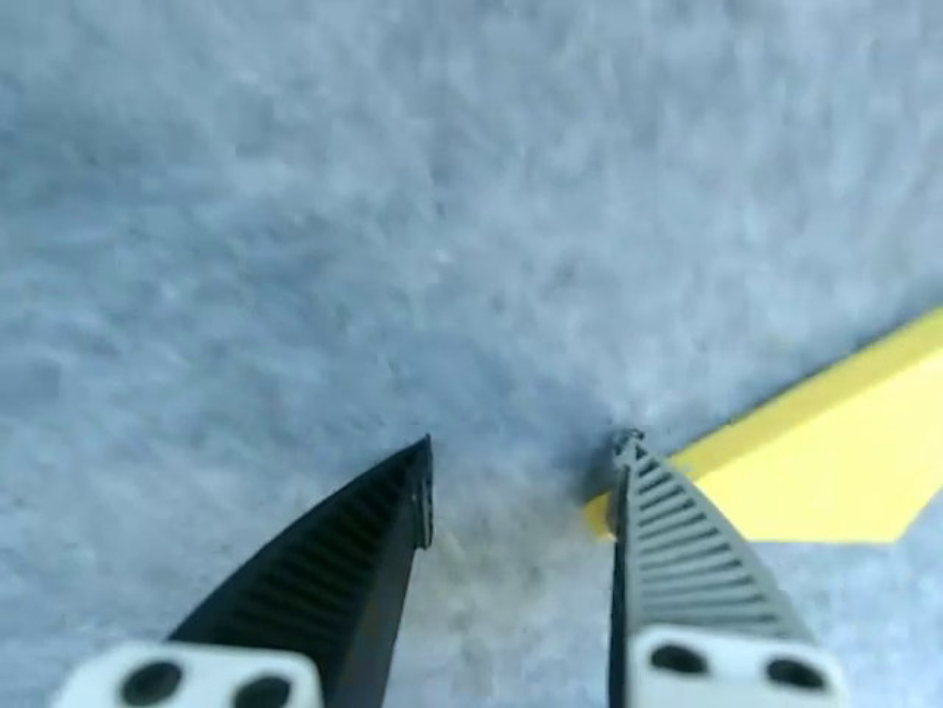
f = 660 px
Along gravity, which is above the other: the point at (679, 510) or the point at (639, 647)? the point at (639, 647)
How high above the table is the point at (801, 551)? 0.0 centimeters
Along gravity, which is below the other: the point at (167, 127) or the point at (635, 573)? the point at (167, 127)
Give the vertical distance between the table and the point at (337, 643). 3.6 centimeters
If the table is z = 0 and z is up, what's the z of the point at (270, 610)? 3.0 centimeters
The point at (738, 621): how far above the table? 4.2 centimeters
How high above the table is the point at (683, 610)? 3.9 centimeters
